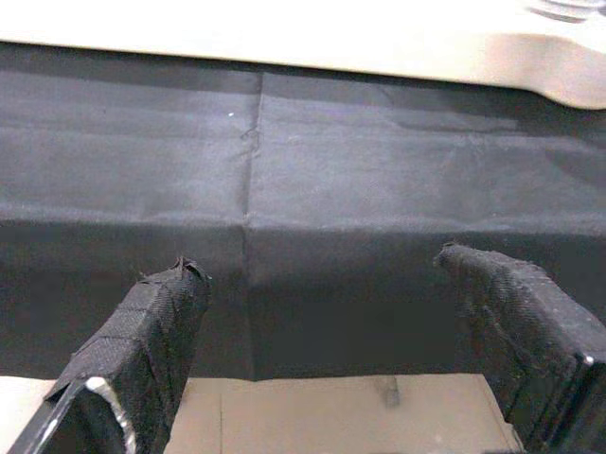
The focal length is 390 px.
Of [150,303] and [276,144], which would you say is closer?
[150,303]

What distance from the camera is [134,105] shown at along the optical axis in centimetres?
28.3

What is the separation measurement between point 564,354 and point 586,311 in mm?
11

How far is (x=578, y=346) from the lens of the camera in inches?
2.39

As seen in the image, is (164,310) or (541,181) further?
(541,181)

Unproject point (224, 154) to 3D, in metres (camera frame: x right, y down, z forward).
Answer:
(-0.052, -0.048, 0.261)

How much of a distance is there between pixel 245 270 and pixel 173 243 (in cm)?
4.4

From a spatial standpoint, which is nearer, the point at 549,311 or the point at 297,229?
the point at 549,311

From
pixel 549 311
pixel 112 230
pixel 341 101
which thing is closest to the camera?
pixel 549 311

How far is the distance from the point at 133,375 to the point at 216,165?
200 mm

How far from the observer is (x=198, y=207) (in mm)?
227

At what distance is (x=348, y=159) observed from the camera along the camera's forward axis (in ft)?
0.86

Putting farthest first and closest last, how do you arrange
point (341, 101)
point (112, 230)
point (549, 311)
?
point (341, 101) → point (112, 230) → point (549, 311)

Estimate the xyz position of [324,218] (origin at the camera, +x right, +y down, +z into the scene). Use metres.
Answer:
(0.013, -0.004, 0.226)

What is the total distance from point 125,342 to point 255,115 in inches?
9.64

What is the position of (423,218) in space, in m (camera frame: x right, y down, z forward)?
(0.072, -0.004, 0.230)

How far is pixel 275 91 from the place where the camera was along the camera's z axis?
30.5 centimetres

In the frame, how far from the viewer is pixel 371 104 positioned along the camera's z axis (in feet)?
0.99

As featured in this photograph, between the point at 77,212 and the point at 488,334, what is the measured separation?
0.22m

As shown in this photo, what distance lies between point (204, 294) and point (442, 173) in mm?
204

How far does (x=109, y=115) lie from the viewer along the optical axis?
0.28 meters

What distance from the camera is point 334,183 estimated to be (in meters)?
0.24

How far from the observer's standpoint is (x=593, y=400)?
0.196 feet
